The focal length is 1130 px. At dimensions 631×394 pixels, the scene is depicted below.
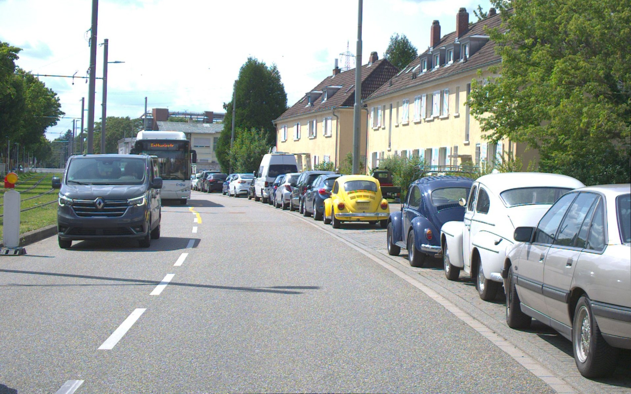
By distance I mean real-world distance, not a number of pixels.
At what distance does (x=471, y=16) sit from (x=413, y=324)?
56490 mm

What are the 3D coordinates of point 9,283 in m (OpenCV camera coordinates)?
(-4.25, 1.26, 15.76)

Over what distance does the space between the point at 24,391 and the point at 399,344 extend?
3.56m

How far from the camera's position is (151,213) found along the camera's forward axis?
23.0 metres

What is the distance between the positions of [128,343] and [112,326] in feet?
3.99

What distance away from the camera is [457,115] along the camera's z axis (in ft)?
185

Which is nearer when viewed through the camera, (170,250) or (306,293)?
(306,293)

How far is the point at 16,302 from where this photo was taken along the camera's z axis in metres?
13.4

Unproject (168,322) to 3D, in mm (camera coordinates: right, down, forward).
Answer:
(-1500, 1332, 11638)

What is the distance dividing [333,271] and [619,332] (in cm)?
1017

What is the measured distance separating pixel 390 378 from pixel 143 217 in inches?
596

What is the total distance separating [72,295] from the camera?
14.2 m

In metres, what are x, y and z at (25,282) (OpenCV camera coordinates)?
(-4.04, 1.26, 15.82)

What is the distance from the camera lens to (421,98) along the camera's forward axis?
63.8 m

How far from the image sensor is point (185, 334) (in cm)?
1070

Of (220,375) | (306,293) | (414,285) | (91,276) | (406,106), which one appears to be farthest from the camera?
(406,106)

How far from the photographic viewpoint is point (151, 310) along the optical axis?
1261 cm

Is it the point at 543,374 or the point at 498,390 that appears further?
the point at 543,374

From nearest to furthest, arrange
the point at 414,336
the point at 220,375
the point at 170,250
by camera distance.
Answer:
the point at 220,375 → the point at 414,336 → the point at 170,250

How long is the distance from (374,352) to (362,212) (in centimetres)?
2063

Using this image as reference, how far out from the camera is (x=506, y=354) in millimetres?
9650

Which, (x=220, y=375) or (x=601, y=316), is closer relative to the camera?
(x=601, y=316)

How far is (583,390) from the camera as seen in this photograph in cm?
803
